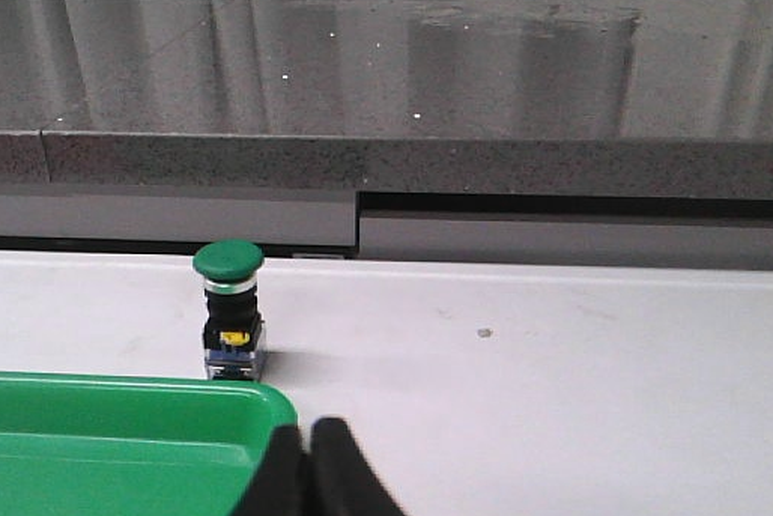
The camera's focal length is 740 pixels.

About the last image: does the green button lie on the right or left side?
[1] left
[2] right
[1] left
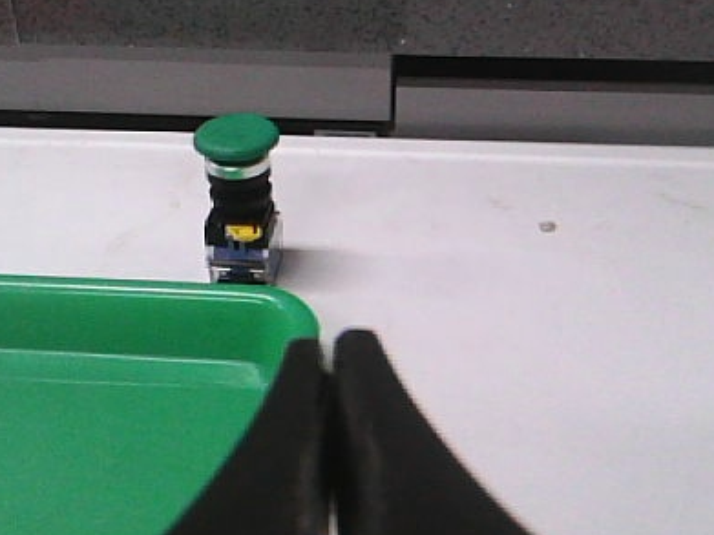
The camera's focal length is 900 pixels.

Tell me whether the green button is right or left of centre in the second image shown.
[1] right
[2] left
[2] left
